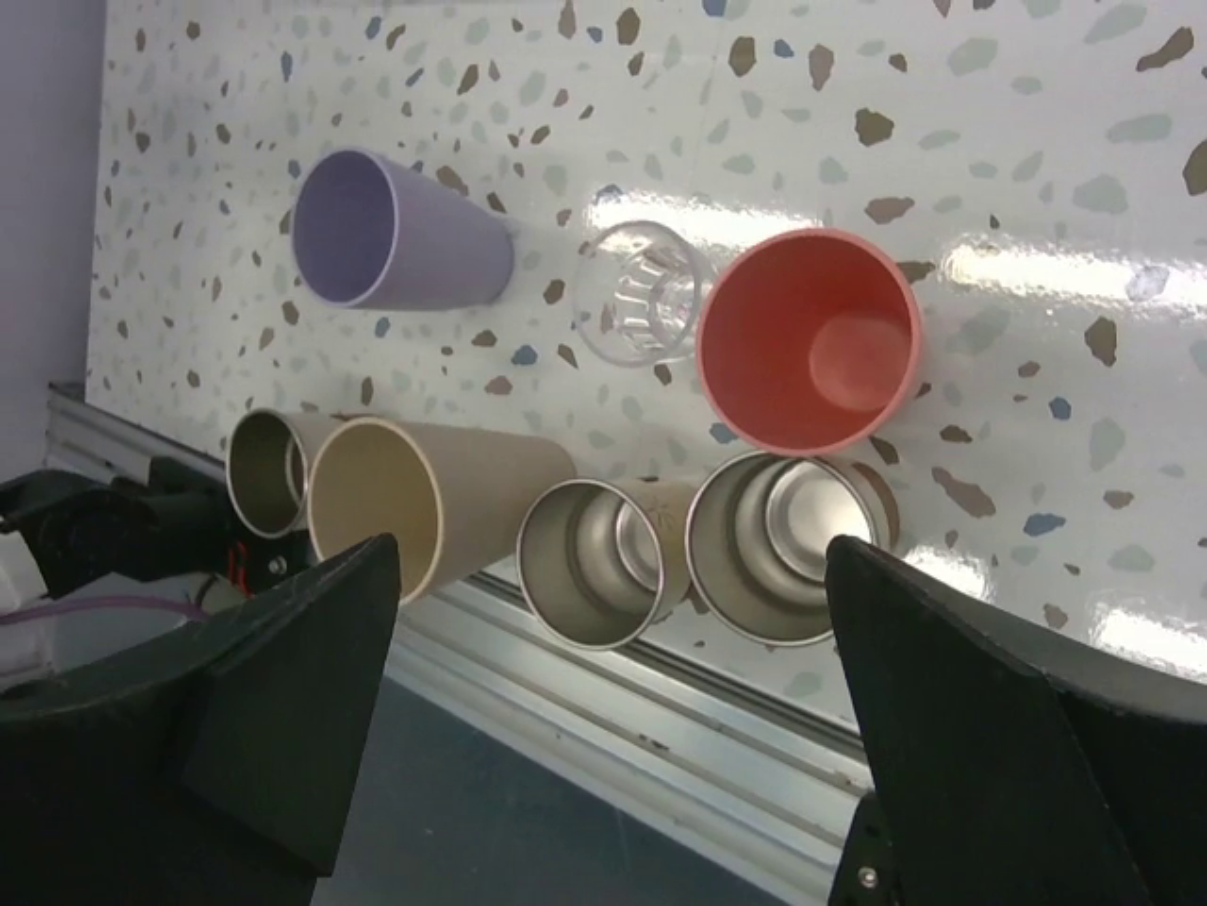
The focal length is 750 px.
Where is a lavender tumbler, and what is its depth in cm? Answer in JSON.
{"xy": [400, 234], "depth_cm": 34.7}
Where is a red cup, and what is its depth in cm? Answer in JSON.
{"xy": [811, 325], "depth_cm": 34.2}
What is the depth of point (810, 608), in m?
0.323
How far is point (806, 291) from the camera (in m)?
0.309
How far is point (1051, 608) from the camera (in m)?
0.315
